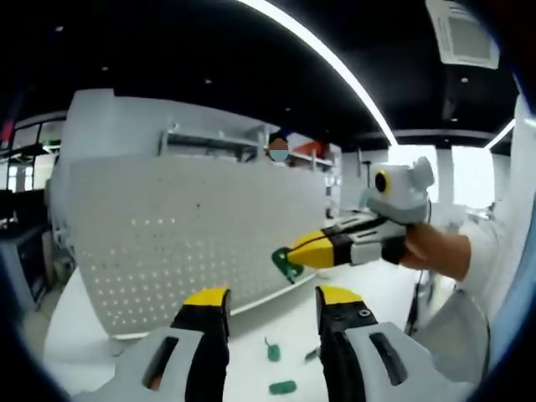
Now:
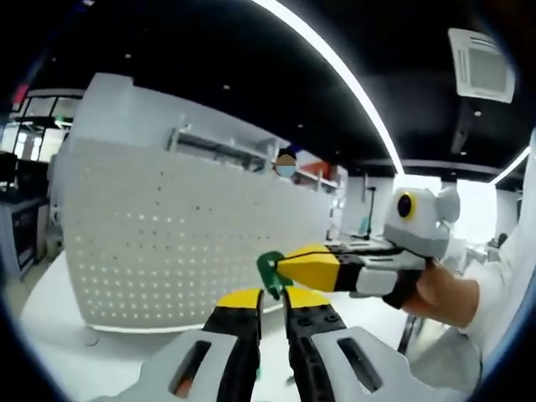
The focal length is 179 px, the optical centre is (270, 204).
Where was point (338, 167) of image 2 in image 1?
[331, 145]
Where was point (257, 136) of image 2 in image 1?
[246, 125]
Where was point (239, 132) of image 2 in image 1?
[227, 124]
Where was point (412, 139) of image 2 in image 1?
[402, 110]
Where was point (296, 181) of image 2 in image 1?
[290, 163]
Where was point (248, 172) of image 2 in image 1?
[242, 163]
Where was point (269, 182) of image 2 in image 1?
[264, 169]
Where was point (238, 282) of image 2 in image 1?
[246, 270]
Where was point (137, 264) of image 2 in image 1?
[149, 267]
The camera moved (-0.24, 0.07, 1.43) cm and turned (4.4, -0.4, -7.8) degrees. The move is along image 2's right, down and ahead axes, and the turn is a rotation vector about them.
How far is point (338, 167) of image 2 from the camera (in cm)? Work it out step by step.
In image 1: (331, 145)
Lens distortion: too large to triangulate
Estimated depth: about 497.6 cm
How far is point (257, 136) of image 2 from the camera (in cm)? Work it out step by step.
In image 1: (246, 125)
Lens distortion: too large to triangulate
Estimated depth: about 335.1 cm
